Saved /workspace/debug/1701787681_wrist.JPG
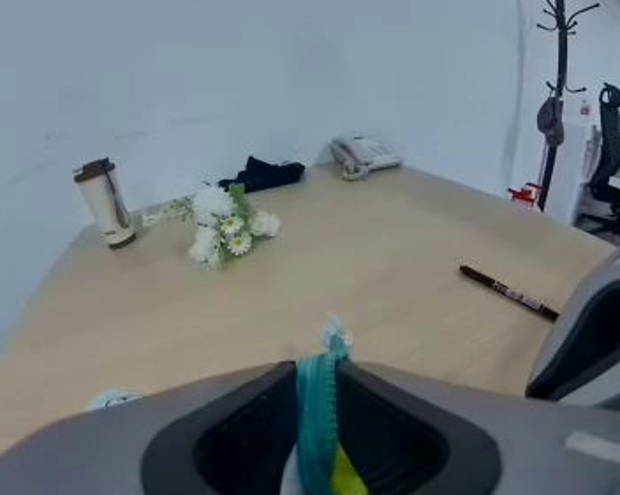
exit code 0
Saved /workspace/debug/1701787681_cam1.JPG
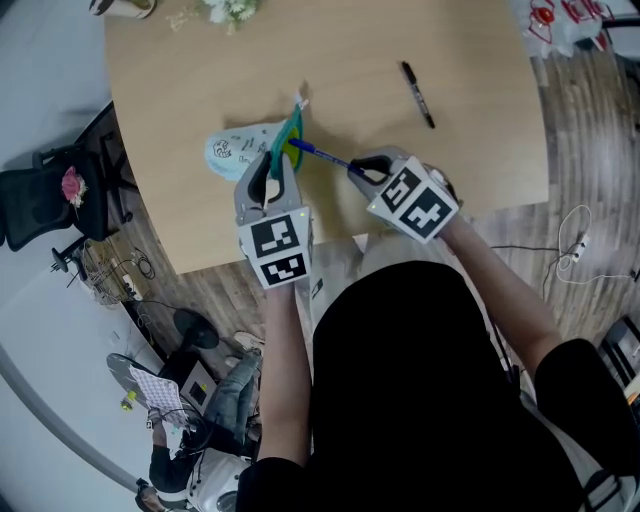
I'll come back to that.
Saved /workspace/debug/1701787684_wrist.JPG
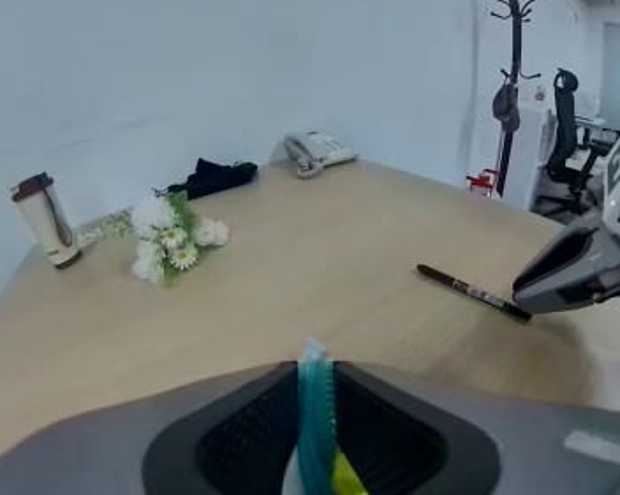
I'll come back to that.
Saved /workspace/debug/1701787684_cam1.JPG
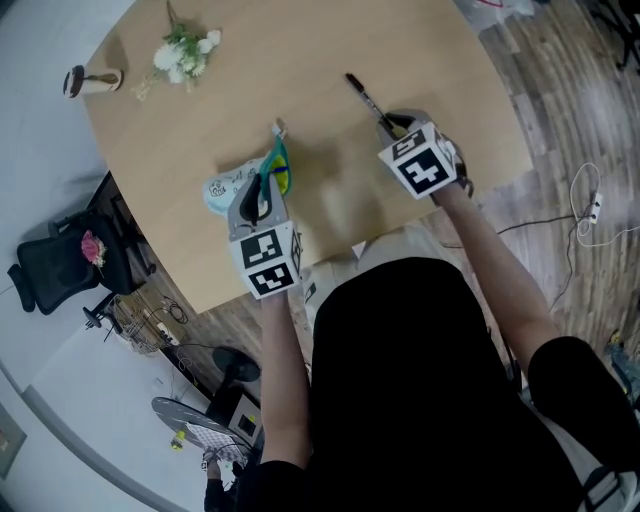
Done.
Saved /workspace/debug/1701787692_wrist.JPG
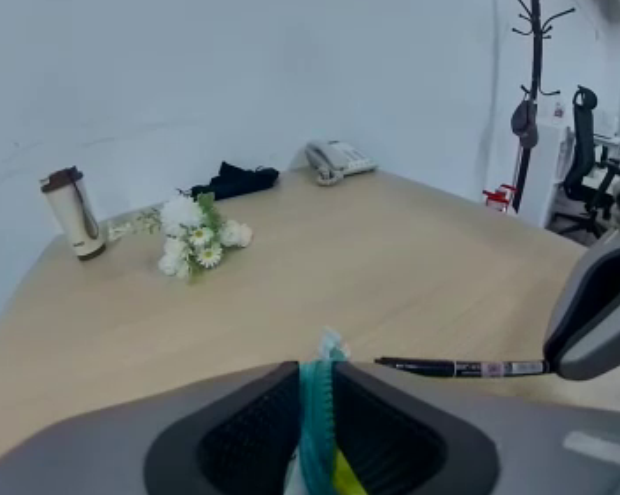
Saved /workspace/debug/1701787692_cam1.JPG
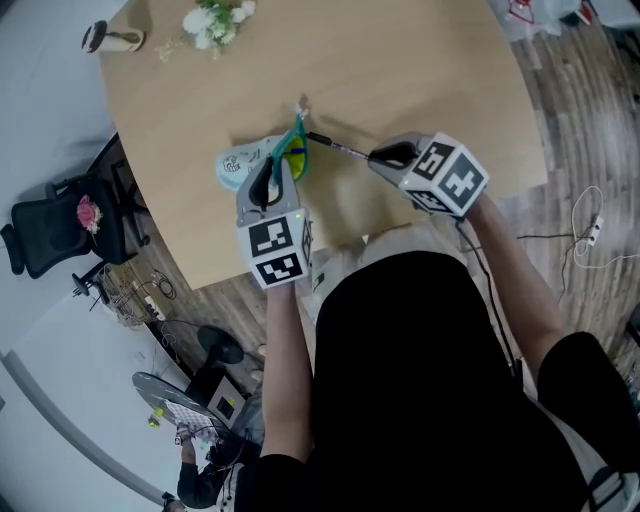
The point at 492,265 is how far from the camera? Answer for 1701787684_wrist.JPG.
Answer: 31.1 cm
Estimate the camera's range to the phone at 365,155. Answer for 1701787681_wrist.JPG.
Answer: 74.7 cm
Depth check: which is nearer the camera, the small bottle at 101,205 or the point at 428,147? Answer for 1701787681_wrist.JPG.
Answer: The small bottle at 101,205
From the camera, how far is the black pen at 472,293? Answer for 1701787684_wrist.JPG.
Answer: 27.2 cm
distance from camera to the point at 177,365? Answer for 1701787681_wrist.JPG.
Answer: 25.6 cm
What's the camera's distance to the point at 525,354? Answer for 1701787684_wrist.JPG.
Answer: 19.9 cm
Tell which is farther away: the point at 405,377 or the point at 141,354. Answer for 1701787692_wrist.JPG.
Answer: The point at 141,354
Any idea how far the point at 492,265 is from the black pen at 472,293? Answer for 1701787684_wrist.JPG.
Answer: 7.5 cm
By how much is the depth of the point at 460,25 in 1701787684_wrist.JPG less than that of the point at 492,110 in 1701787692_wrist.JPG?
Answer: 23.6 cm
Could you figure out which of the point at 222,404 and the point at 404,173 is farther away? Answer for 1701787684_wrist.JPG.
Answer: The point at 404,173
